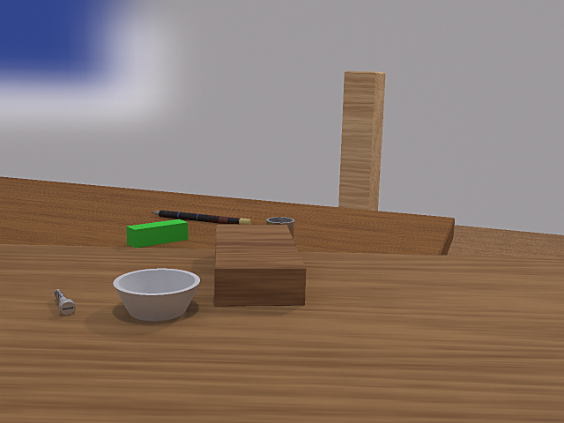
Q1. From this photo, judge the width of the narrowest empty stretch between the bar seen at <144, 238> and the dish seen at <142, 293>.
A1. around 6.1 inches

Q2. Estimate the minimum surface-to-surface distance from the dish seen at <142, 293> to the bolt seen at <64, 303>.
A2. around 1.3 inches

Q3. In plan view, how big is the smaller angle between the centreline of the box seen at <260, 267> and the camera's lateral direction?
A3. around 85 deg

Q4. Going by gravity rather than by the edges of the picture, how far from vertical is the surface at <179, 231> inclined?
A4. around 0 deg

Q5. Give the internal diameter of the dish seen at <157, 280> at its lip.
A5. around 2.2 inches

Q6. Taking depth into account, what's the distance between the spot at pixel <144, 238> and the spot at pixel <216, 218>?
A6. around 5.2 inches

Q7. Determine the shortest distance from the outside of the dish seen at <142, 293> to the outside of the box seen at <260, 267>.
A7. around 0.4 inches

